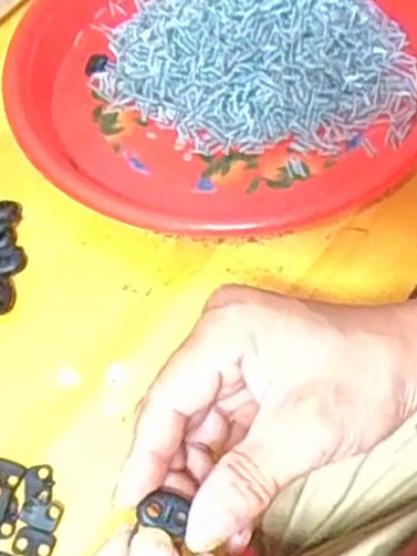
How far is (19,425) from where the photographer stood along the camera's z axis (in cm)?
35.8

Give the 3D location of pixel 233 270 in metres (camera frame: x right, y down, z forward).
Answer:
(0.013, -0.004, 0.389)

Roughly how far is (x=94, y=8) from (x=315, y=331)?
12.41 inches

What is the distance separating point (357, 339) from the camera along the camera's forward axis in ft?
0.899

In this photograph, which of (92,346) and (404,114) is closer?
(92,346)

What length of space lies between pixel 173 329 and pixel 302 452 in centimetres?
12.9

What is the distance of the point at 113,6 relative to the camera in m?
0.493

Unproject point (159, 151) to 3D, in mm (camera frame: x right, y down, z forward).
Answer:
(-27, -72, 434)

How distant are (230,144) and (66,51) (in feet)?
0.457

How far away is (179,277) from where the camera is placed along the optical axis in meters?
0.394

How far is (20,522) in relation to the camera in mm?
334

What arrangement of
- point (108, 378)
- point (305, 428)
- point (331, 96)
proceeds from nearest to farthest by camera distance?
point (305, 428) → point (108, 378) → point (331, 96)

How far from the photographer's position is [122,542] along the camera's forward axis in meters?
0.272

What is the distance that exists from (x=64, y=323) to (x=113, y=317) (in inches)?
0.96

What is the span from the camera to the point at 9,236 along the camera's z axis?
1.348ft

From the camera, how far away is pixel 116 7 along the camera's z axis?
0.496 metres

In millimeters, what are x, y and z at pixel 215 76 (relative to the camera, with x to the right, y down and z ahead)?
(4, -114, 432)

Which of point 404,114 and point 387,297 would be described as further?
point 404,114

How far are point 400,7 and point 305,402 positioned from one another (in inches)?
11.93

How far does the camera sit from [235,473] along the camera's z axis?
0.272 metres

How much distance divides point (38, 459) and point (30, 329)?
0.069 meters

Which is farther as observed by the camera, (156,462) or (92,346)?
(92,346)

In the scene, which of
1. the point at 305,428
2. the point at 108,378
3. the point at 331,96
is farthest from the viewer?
the point at 331,96
